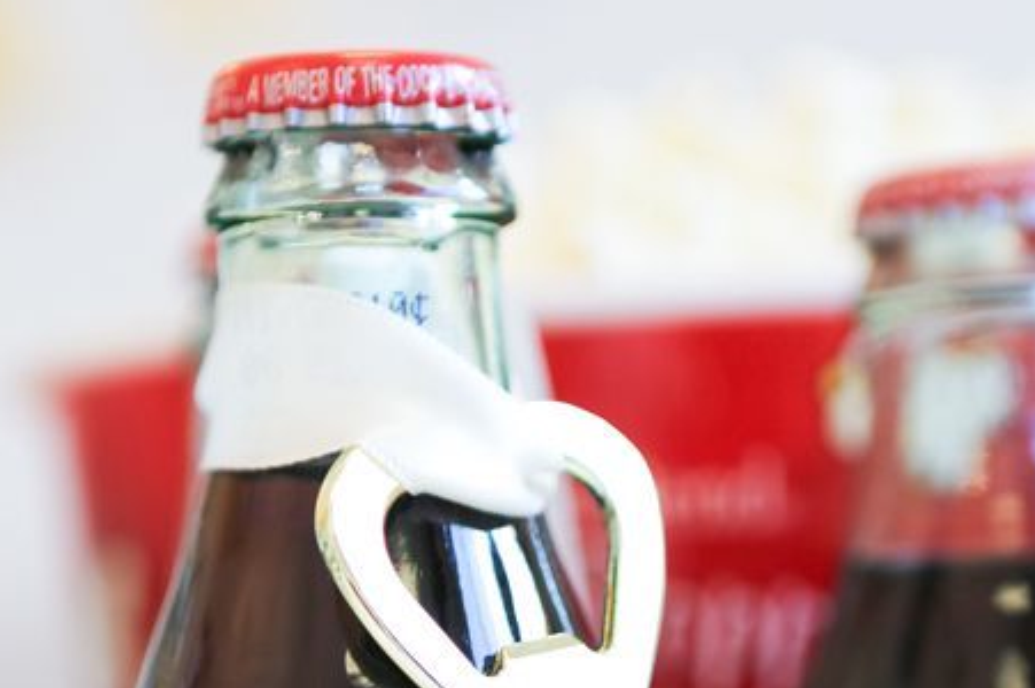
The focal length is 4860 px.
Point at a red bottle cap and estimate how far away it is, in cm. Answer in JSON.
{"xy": [356, 95], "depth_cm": 43.6}
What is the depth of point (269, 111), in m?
0.439
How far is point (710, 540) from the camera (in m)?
0.568
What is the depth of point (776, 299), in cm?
55.6
